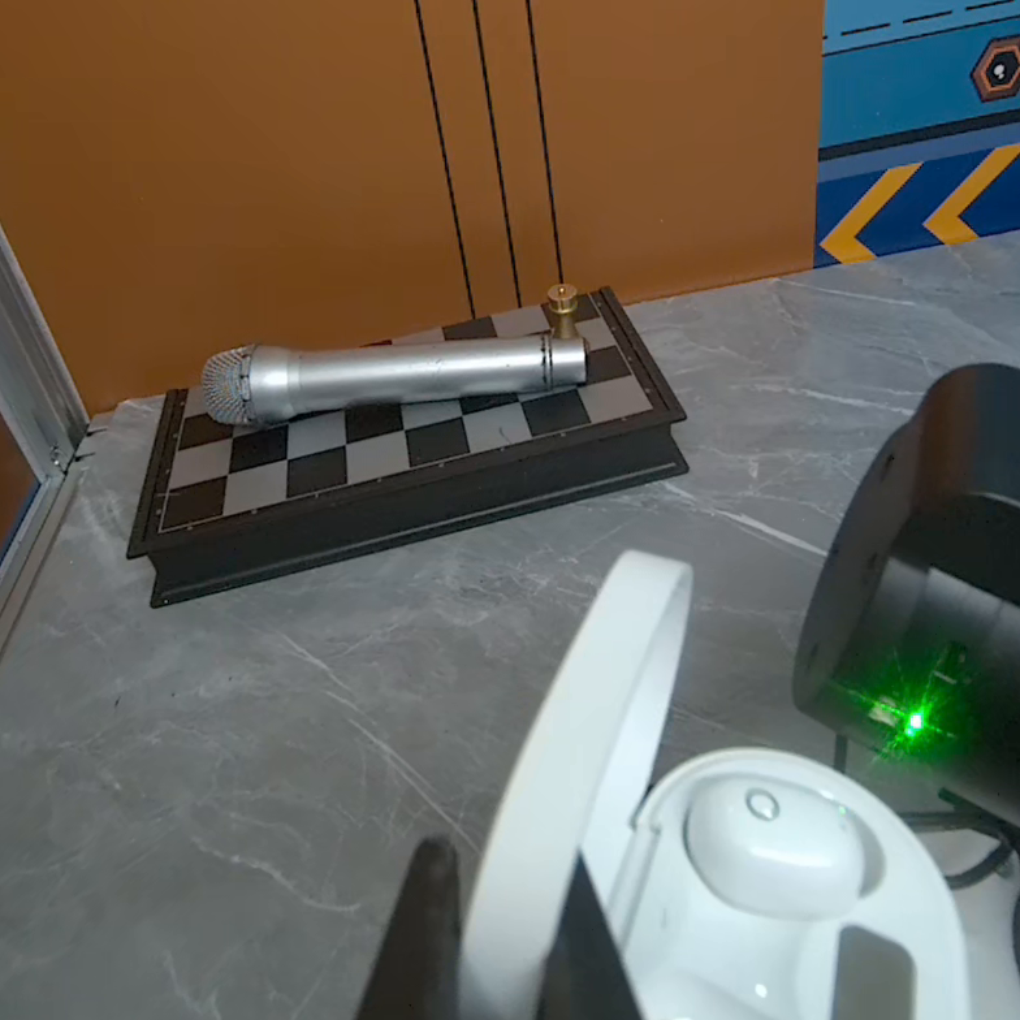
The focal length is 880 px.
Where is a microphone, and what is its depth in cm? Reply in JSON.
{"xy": [402, 372], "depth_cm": 52.3}
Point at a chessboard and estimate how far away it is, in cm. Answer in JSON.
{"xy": [361, 463], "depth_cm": 50.3}
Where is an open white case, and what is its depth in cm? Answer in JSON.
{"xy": [779, 919], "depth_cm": 10.3}
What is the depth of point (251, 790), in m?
0.392
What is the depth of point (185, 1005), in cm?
32.6
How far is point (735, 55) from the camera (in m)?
0.613
